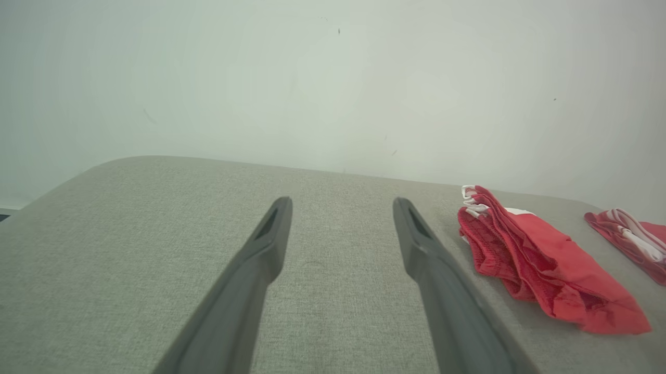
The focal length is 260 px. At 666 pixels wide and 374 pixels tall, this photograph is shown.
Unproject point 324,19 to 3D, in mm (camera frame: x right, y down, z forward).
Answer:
(-20, -371, 508)

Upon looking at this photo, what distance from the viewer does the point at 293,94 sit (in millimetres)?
571

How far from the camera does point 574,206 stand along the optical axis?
0.52m

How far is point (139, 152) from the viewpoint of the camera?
594 millimetres

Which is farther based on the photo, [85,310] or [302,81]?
[302,81]

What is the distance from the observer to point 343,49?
1.763ft

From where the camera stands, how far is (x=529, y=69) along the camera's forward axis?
0.58 meters

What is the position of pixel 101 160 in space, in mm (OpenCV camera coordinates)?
(-574, -95, 591)

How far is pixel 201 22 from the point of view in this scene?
486 mm

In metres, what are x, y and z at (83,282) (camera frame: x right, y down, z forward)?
(-0.218, 0.073, 0.205)

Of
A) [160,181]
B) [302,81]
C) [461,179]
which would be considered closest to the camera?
[160,181]

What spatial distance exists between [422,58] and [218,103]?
18.62 inches

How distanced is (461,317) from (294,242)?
0.23m

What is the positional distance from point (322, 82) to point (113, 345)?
1.826 feet

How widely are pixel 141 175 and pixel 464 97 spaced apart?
2.259ft

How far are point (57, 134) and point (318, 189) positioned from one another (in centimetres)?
66.1

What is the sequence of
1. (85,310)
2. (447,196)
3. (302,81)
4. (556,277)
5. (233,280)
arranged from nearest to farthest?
1. (233,280)
2. (85,310)
3. (556,277)
4. (447,196)
5. (302,81)

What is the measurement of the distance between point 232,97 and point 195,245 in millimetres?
421

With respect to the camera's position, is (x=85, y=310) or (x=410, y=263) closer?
(x=410, y=263)

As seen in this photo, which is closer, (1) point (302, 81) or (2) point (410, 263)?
(2) point (410, 263)

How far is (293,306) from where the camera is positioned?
21.6cm

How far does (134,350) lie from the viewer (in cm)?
17.0

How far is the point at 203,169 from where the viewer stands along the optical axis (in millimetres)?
406
